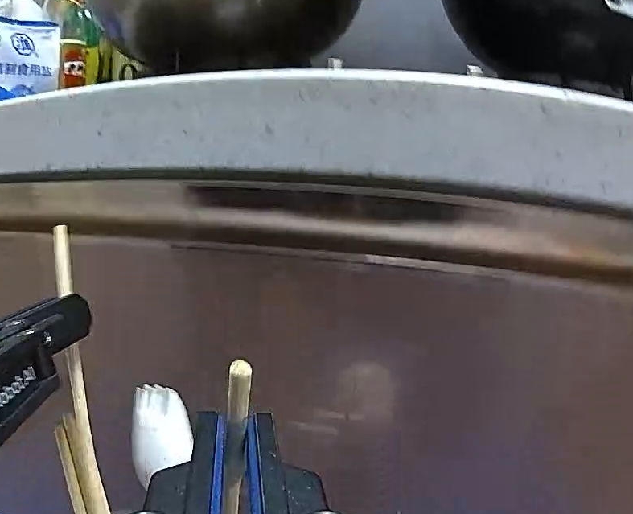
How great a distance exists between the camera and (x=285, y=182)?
220 millimetres

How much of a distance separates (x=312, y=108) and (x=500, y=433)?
0.588 ft

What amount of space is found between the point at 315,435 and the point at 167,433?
10.3cm

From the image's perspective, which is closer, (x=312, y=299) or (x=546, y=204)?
(x=546, y=204)

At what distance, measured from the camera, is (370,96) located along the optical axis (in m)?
0.200

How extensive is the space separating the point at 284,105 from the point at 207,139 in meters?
0.039

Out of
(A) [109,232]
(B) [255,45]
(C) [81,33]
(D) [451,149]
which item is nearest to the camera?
(D) [451,149]

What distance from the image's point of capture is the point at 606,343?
0.209 meters

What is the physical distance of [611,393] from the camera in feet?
0.699

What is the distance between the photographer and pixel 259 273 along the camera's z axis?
0.235m

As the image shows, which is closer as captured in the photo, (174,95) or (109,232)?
(174,95)

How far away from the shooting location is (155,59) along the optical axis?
1.633 feet

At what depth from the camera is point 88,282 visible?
257 mm

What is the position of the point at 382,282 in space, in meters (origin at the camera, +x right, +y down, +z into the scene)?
(0.030, 0.011, 0.225)

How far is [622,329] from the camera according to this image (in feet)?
0.675

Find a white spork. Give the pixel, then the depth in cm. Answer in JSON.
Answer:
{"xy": [162, 433], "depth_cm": 16.6}

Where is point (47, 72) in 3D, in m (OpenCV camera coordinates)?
(-0.342, -0.253, 0.555)

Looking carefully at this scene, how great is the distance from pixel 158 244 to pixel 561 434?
230mm
